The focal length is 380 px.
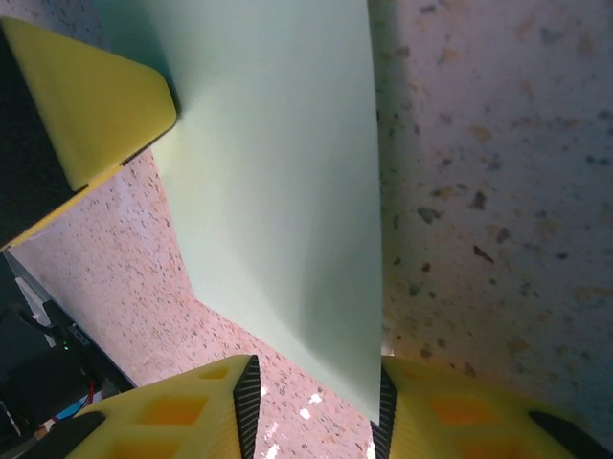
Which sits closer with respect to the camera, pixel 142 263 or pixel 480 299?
pixel 480 299

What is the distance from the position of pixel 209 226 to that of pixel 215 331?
5.7 cm

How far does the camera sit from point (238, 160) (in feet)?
0.326

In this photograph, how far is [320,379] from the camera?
11.8cm

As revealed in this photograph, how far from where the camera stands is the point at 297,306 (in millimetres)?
109

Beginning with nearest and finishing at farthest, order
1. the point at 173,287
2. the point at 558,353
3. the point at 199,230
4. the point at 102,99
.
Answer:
the point at 558,353 → the point at 102,99 → the point at 199,230 → the point at 173,287

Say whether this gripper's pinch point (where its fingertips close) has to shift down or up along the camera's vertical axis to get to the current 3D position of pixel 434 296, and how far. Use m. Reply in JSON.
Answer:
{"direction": "up", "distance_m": 0.021}

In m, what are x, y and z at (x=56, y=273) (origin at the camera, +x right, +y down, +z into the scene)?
(-0.245, 0.040, 0.361)

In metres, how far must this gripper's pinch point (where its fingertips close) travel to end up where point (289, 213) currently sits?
0.040

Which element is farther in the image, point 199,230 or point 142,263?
point 142,263

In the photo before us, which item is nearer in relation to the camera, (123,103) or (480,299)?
(480,299)

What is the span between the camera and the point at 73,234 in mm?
256

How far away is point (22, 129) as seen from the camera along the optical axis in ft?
0.249

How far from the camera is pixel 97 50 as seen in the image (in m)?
0.087

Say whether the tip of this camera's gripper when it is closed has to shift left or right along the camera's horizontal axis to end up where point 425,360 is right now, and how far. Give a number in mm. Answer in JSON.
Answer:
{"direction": "right", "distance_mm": 26}

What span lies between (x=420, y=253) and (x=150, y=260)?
140mm

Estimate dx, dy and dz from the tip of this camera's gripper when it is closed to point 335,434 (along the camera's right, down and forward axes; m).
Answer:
(0.008, 0.035, 0.036)

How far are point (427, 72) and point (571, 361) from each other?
0.183ft

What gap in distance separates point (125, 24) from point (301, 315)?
3.99 inches

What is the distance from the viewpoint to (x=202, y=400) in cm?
6.9

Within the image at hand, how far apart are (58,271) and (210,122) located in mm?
325

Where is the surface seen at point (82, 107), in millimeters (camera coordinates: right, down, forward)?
(-50, -28, 83)

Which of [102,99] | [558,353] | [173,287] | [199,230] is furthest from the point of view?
[173,287]

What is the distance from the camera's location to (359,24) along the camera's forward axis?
6.4cm

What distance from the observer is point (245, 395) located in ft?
0.249

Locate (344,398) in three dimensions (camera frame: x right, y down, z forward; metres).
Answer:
(0.011, 0.050, 0.113)
